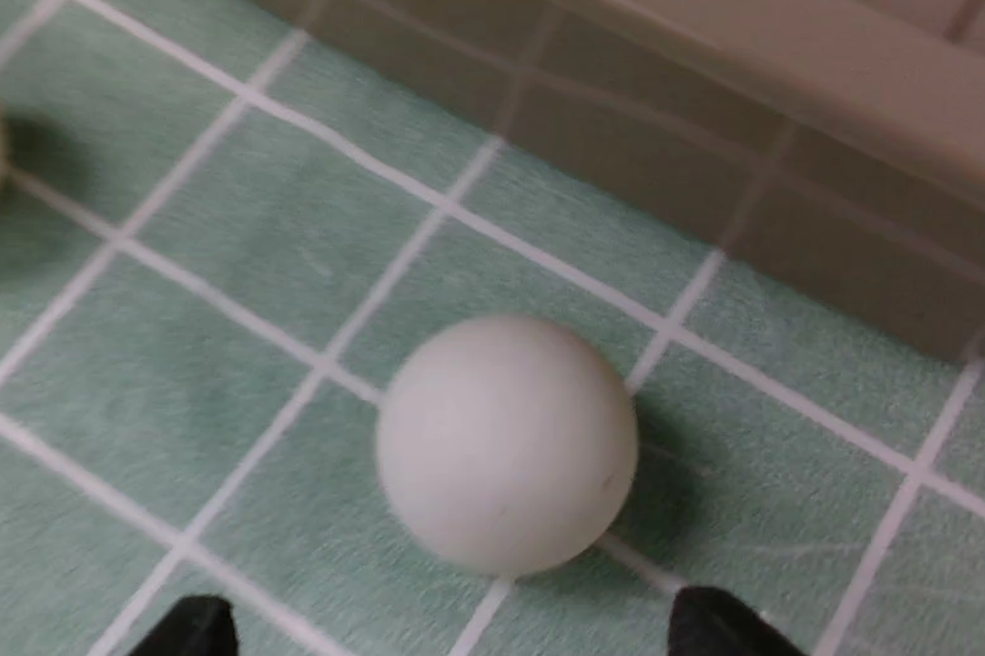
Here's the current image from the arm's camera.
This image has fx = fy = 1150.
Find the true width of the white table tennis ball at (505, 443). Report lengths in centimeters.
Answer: The white table tennis ball at (505, 443) is approximately 4.2 cm in width.
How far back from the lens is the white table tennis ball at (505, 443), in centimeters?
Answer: Along the camera's viewing axis, the white table tennis ball at (505, 443) is 17.7 cm out.
